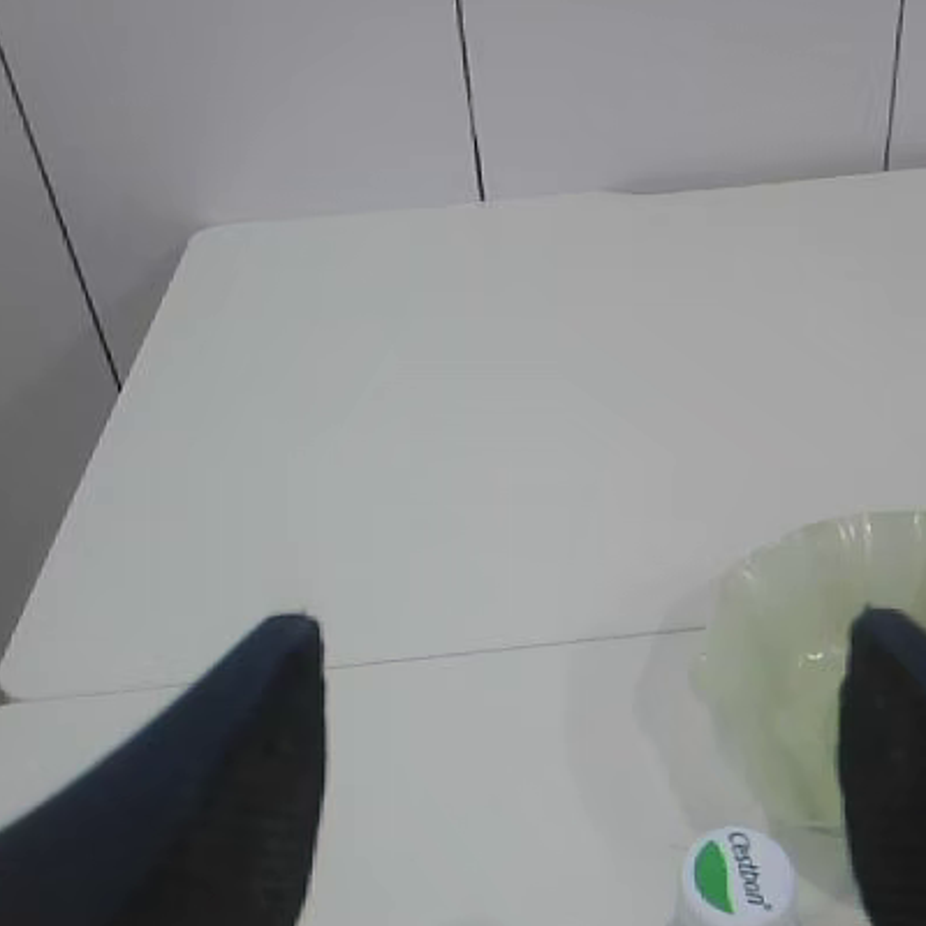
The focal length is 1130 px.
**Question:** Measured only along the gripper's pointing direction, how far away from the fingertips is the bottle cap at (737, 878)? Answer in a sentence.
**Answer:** Only counting the approach direction, the bottle cap at (737, 878) is forward of the fingertip plane by 138 millimeters.

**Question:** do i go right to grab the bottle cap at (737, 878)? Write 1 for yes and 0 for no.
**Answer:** 1

